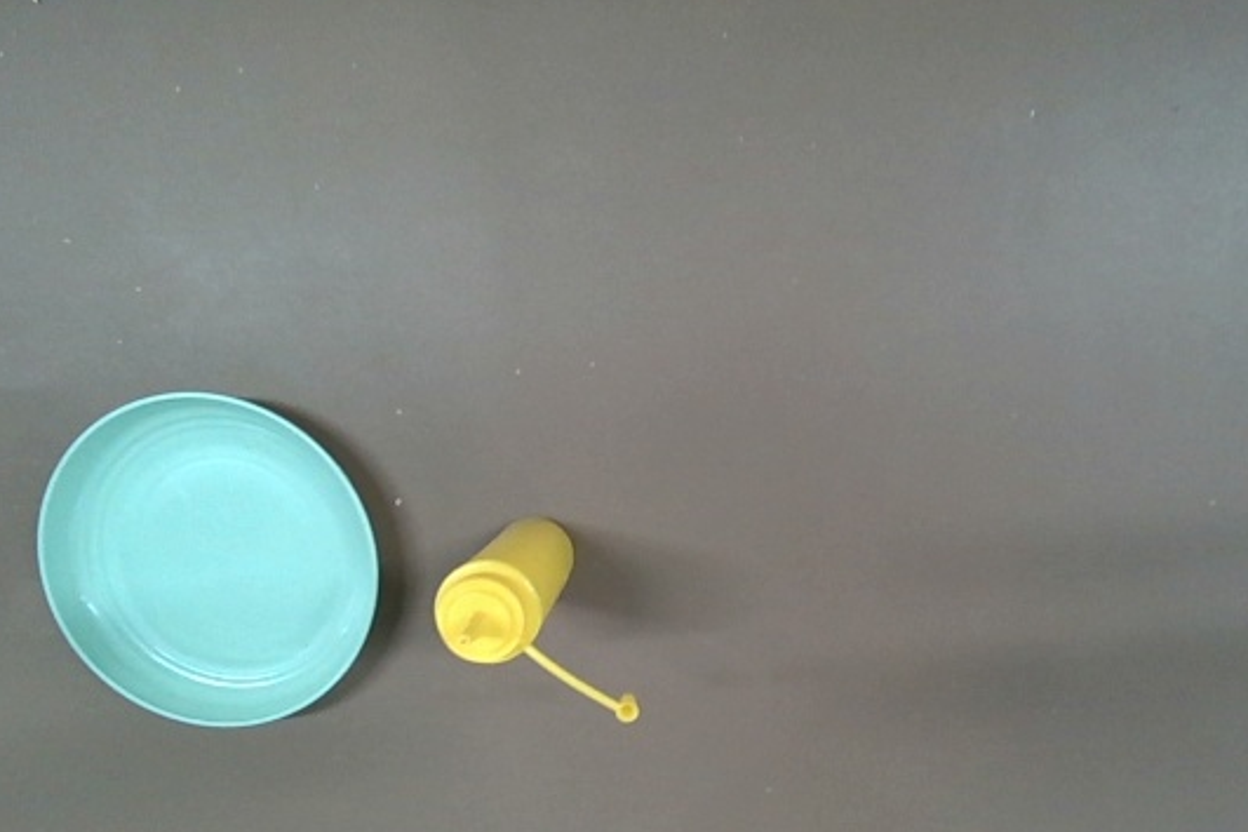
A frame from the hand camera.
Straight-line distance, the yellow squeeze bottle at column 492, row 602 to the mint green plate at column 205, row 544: 25.3 centimetres.
